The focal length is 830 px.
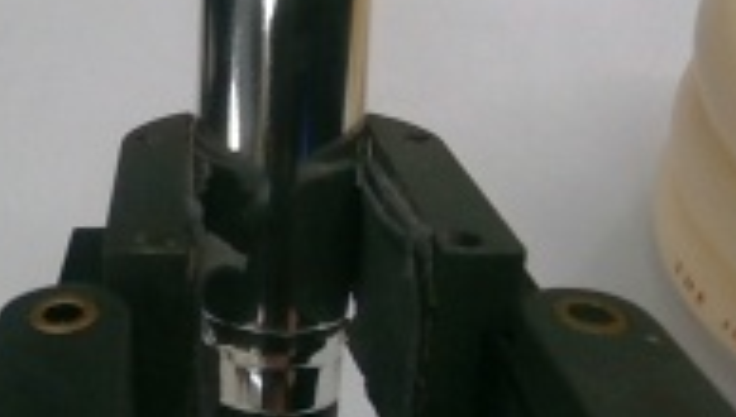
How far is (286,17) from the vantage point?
3.40 inches

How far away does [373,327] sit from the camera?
91 mm

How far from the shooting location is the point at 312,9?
0.285ft

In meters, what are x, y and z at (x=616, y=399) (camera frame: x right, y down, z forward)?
(0.018, 0.014, 0.067)

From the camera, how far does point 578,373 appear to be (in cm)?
7.0

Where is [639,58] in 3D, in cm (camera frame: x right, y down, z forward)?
(8.7, -5.0, 29.0)

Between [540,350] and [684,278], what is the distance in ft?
0.54

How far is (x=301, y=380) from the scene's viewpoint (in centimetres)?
9.1

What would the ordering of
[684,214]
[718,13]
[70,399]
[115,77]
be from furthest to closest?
[115,77]
[684,214]
[718,13]
[70,399]

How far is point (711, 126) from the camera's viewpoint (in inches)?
7.46

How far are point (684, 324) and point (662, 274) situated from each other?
0.049 feet

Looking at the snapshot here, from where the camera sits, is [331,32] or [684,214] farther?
[684,214]

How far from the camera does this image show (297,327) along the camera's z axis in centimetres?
9.0

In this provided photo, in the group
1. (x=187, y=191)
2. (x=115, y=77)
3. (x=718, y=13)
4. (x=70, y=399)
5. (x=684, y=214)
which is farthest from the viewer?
(x=115, y=77)

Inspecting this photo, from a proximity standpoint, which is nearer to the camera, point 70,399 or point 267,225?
point 70,399

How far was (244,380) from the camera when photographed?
0.09m

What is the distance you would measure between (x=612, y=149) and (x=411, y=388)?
20.7 centimetres

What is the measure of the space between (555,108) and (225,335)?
8.36 inches

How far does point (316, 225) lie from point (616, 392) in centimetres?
3.5

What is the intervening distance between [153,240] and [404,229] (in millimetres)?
25

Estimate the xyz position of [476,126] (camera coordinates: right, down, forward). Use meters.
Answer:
(0.034, -0.027, 0.284)

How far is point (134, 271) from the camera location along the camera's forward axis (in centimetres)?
7.4

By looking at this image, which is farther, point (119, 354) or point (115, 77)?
point (115, 77)
